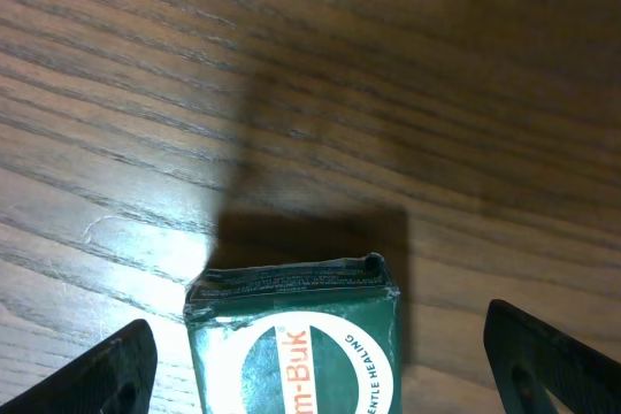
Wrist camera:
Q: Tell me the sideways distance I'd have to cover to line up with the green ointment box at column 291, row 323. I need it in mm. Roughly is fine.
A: Left 4mm.
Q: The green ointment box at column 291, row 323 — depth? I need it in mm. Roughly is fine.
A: 103mm.
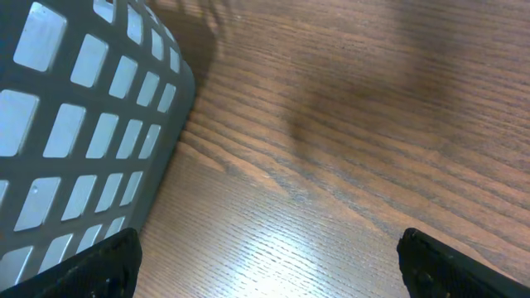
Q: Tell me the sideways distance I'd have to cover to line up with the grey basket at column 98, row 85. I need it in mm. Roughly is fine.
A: Left 77mm.
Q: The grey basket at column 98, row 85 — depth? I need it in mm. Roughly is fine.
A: 124mm.
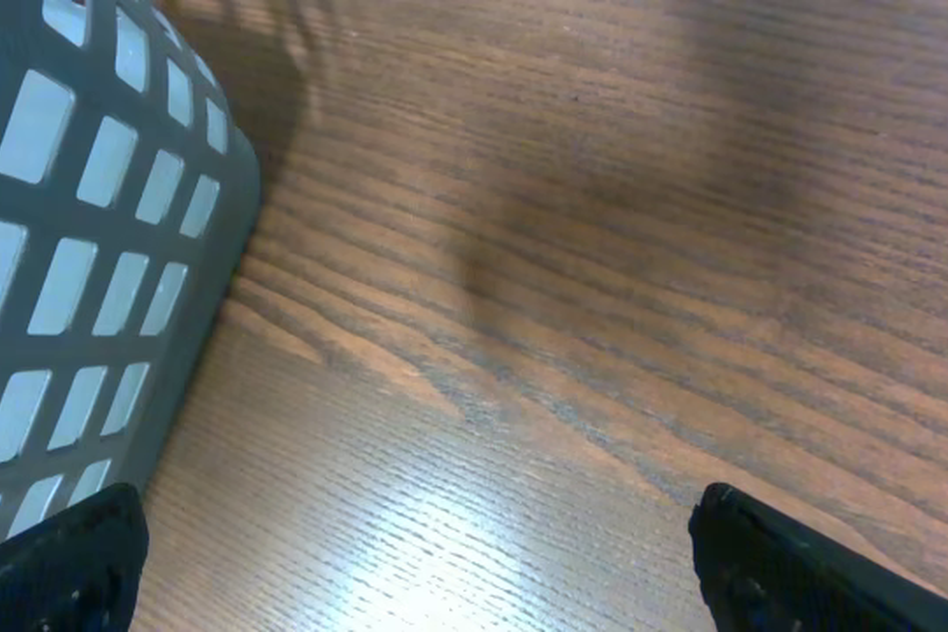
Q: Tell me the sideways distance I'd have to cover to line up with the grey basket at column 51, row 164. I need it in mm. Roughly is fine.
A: Left 76mm.
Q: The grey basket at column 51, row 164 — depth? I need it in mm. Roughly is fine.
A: 121mm.
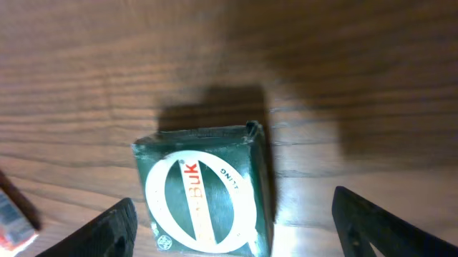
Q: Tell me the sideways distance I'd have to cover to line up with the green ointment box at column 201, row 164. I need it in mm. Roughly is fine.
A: Left 11mm.
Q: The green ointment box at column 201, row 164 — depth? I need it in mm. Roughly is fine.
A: 102mm.
